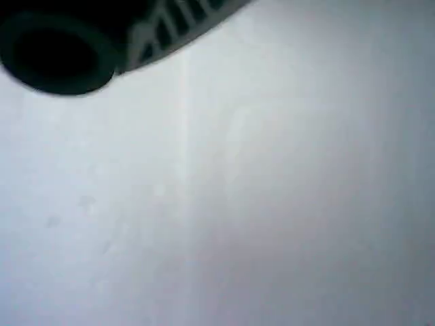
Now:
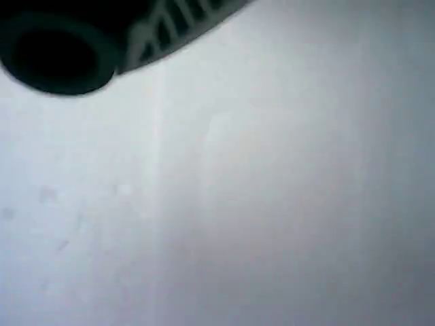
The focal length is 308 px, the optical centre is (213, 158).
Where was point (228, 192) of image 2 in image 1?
[214, 188]
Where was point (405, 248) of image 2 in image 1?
[388, 229]
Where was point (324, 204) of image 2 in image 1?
[306, 192]
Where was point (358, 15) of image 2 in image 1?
[322, 13]
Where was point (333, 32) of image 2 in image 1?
[300, 31]
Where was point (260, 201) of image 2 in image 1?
[245, 194]
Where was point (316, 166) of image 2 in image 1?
[295, 156]
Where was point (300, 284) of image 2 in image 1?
[290, 271]
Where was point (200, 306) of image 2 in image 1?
[196, 300]
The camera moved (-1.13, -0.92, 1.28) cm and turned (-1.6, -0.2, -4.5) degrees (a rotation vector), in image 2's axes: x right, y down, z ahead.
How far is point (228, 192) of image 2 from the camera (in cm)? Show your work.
In image 1: (214, 188)
Lens distortion: small
Without the rotation = (214, 188) rotated by (1.6, 0.2, 4.5) degrees = (213, 179)
Disparity in x = 213 - 228 = -15 px
Pixels from centre = 213 - 213 = 0 px
Depth = (focal length * move right - pixels from centre * move ahead) / disparity = (308 * (-1.13) - 0 * 1.28) / (-15) = (-348.04 - 0) / (-15) = -348.04 / (-15) = 23.2 cm
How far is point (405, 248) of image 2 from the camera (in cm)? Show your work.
In image 1: (388, 229)
Lens distortion: small
Without the rotation = (388, 229) rotated by (1.6, 0.2, 4.5) degrees = (383, 234)
Disparity in x = 383 - 405 = -22 px
Pixels from centre = 383 - 213 = 170 px
Depth = (focal length * move right - pixels from centre * move ahead) / disparity = (308 * (-1.13) - 170 * 1.28) / (-22) = (-348.04 - 217.6) / (-22) = -565.64 / (-22) = 25.7 cm
